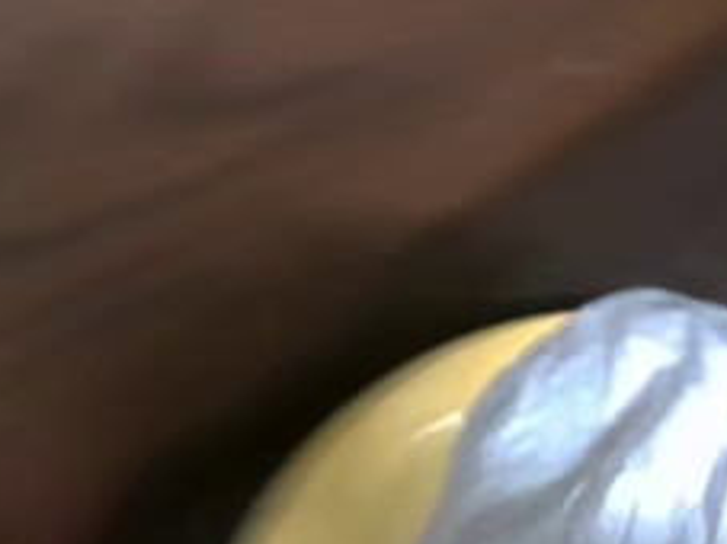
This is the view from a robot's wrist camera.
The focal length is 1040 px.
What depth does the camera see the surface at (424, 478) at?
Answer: 9.9 in
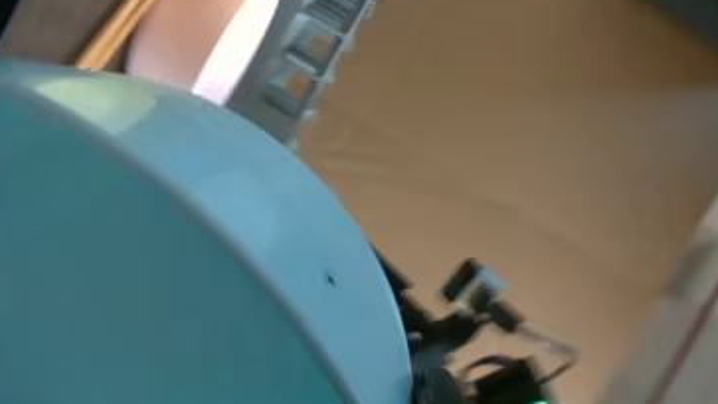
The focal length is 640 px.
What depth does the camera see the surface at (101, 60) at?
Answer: 12.9 in
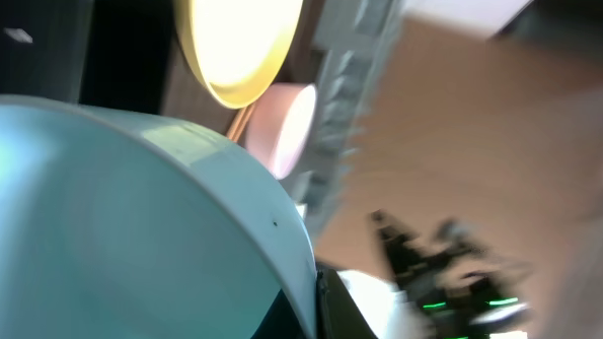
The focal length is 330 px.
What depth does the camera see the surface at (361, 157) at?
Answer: 40.2 in
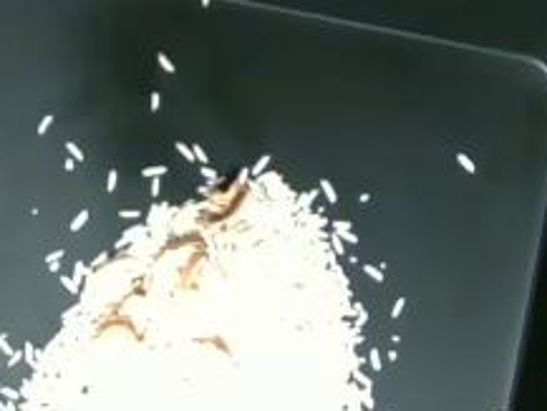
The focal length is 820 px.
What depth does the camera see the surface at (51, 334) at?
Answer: 9.3 in
